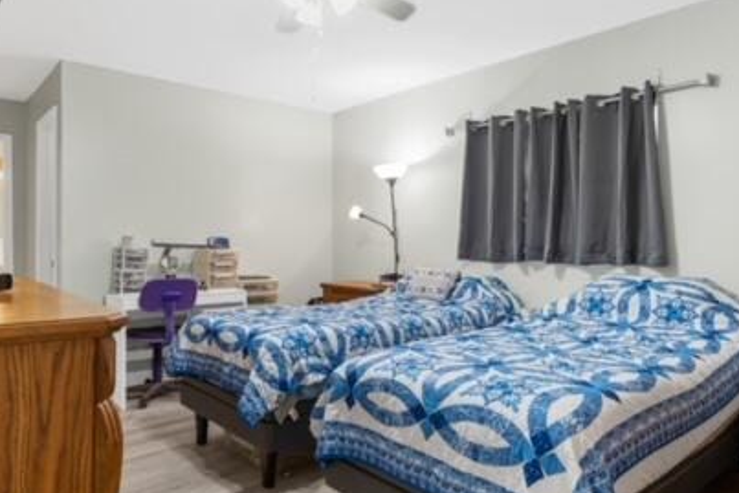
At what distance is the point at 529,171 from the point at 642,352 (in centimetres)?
178

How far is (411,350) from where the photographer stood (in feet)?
7.51

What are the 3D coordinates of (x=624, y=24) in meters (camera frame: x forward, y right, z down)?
(3.37, 1.59, -1.39)

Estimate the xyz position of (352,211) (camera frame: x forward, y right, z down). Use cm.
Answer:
(498, -15, -32)

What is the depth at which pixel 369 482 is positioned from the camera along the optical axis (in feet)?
6.51

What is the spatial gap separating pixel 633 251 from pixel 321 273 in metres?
3.14

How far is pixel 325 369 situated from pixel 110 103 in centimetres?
301

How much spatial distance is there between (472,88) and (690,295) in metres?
2.27

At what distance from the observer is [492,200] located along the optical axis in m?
3.99

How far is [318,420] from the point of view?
2.21 meters

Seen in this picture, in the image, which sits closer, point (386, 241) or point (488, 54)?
point (488, 54)

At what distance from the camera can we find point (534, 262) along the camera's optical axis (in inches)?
151

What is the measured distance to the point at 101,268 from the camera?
4.23 m

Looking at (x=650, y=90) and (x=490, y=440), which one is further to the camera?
(x=650, y=90)

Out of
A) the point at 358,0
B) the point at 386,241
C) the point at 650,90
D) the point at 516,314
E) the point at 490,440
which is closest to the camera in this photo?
the point at 490,440

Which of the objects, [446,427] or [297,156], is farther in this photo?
[297,156]

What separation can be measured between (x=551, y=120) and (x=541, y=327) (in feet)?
5.06

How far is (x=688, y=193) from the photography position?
3.14 metres

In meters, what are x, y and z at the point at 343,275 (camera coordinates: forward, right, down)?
(5.55, -0.26, 0.30)

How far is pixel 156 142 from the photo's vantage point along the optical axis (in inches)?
178

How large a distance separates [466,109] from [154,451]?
10.7 feet

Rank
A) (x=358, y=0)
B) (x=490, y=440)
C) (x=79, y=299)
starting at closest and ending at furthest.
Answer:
(x=79, y=299) → (x=490, y=440) → (x=358, y=0)

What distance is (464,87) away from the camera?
14.3ft
